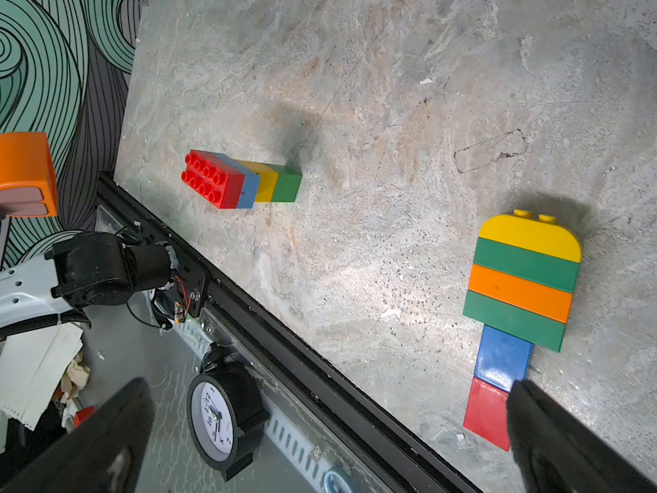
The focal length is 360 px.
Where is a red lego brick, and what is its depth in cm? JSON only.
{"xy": [485, 421], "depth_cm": 26.1}
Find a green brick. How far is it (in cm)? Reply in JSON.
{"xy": [531, 327], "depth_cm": 24.4}
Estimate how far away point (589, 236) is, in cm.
25.1
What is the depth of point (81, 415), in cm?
73.0
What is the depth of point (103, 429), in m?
0.08
